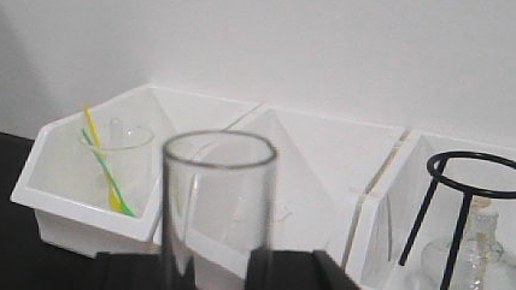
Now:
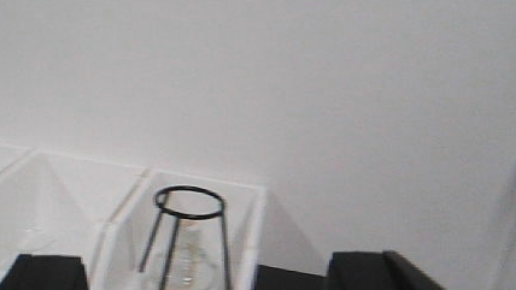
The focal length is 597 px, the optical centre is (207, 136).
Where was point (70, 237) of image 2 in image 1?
[309, 211]
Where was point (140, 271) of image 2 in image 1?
[400, 263]
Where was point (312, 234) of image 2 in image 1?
out of view
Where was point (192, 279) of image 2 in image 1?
[481, 283]
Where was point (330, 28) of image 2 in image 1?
out of view
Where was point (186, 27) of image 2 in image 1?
out of view
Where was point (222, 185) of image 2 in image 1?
out of view
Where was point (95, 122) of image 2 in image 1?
[340, 69]
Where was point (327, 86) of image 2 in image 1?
out of view
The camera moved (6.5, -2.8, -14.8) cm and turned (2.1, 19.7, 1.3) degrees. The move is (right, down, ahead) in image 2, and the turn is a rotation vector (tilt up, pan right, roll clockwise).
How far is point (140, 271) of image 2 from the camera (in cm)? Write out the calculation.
Match in image 1: (400, 263)
Lens distortion: small
Without the rotation = (400, 263) rotated by (-2.1, -19.7, -1.3) degrees = (192, 277)
Disparity in x = 192 − 140 = 52 px
Pixels from centre = 192 − 207 = -15 px
Depth = (focal length × move right − pixels from centre × move ahead) ÷ disparity = (597 × 6.5 − (-15) × (-14.8)) ÷ 52 = (3880.5 − 222) ÷ 52 = 3658.5 ÷ 52 = 70.4 cm
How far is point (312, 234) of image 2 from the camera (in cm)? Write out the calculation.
Match in image 1: out of view, so can't triangulate
Estimated depth ≈ 77.9 cm
